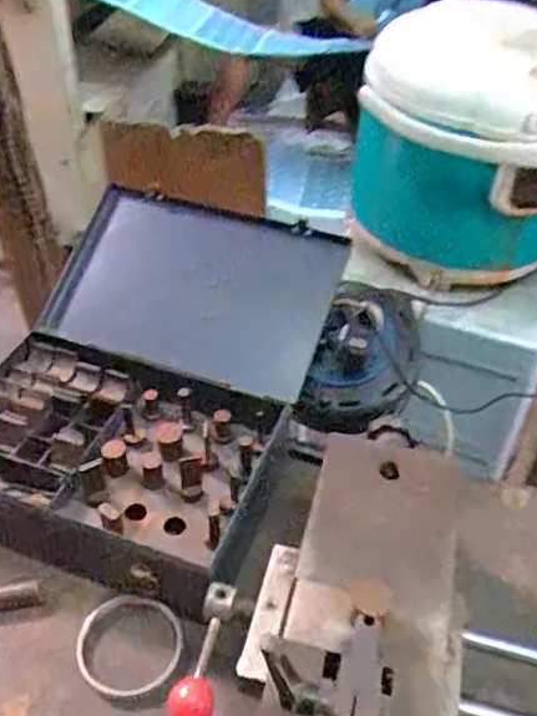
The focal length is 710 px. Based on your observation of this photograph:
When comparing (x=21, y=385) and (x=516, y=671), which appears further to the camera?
(x=21, y=385)

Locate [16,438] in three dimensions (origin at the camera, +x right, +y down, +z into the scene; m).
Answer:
(-0.230, 0.074, 0.653)

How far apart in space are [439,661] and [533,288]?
0.505 meters

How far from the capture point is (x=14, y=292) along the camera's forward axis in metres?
2.126

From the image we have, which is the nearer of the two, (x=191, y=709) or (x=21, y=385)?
(x=191, y=709)

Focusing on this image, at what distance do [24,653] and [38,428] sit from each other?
0.630 feet

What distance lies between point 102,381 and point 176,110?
1.798 m

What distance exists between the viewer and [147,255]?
0.751 m

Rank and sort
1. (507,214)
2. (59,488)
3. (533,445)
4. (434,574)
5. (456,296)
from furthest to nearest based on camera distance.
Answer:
(533,445)
(456,296)
(507,214)
(59,488)
(434,574)

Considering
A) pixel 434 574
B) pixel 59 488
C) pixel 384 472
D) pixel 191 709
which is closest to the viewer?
pixel 191 709

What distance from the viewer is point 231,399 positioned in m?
0.687

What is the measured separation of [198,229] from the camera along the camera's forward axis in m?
0.748

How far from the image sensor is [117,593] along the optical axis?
1.979 feet

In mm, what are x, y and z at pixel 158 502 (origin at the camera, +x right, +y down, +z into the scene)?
(-99, 130, 642)

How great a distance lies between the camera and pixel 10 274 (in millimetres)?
2062

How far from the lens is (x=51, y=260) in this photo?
2.025 meters

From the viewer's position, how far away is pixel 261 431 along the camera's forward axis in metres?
0.671

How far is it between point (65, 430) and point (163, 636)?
0.207m

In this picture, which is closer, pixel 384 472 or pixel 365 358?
pixel 384 472

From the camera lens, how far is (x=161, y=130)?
2.188 metres

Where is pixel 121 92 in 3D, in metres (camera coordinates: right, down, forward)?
(-0.363, -0.655, 1.744)

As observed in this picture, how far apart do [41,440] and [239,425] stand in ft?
0.603

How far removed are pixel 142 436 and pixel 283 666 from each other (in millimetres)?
344
